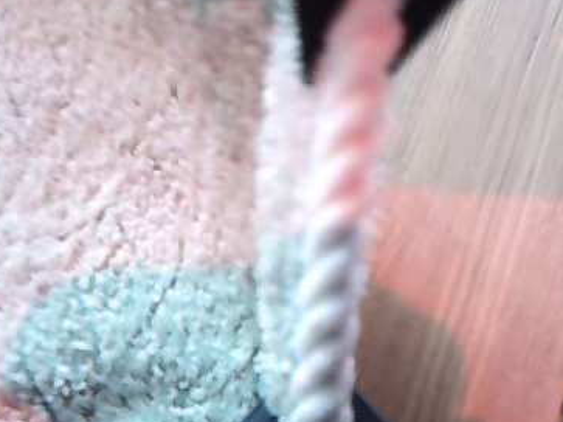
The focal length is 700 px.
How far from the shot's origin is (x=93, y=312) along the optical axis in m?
0.146

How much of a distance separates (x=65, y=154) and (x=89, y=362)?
5.0 centimetres

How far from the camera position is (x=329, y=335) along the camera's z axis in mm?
92

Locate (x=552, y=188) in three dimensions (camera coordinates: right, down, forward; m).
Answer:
(0.060, -0.005, 0.157)

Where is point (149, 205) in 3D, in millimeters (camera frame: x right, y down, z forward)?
(-29, -1, 156)

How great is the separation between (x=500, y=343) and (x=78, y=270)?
0.090 m

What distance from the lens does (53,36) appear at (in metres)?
0.180

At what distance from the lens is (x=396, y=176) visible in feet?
0.530

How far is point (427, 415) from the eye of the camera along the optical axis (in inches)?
5.48

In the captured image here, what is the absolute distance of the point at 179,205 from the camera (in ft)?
0.511

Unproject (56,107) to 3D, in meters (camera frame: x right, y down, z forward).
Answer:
(-0.054, -0.024, 0.169)

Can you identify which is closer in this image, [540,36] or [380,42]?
[380,42]

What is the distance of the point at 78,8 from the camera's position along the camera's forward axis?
7.24 inches

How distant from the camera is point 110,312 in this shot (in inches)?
5.73

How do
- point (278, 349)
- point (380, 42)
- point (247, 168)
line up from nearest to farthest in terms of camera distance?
point (380, 42) < point (278, 349) < point (247, 168)

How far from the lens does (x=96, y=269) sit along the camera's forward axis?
0.151 meters

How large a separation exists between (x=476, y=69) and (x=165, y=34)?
77 mm

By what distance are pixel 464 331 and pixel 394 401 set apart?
21 millimetres

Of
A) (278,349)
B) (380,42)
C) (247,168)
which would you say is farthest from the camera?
(247,168)

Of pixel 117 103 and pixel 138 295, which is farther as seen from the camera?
pixel 117 103

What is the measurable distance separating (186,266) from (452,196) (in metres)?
0.061

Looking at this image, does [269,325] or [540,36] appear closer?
[269,325]

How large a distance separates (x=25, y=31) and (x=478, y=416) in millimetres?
142
